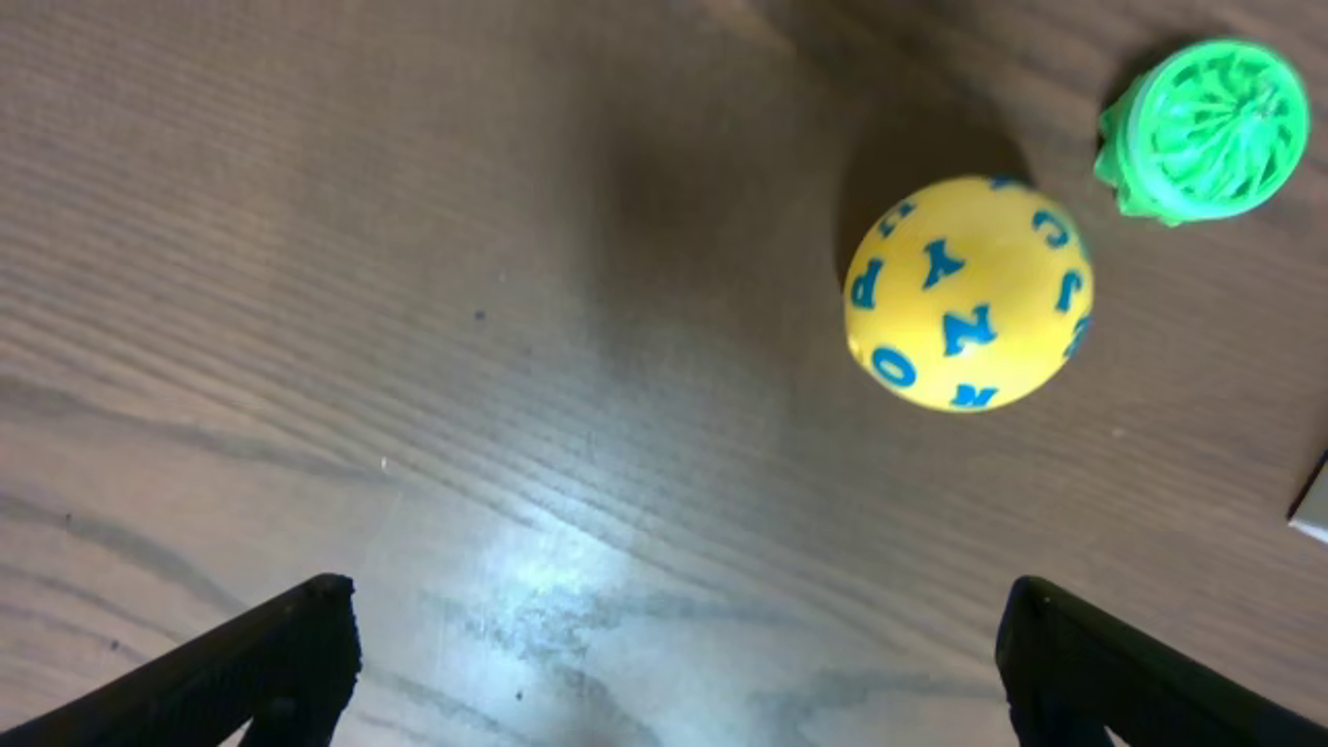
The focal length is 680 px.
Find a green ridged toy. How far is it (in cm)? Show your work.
Location: (1204, 129)
Edge pixels: (1156, 64), (1252, 207)
Apparent size = √((1252 - 1156)² + (207 - 64)²) = 172 px
Real size ≈ 5.3 cm
Distance from the camera = focal length × real size / apparent size = 680 × 5.3 / 172 = 21.0 cm
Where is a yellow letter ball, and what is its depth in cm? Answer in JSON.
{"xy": [967, 293], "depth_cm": 16.7}
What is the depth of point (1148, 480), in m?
0.233
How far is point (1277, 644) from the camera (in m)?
0.237
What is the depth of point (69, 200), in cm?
22.9
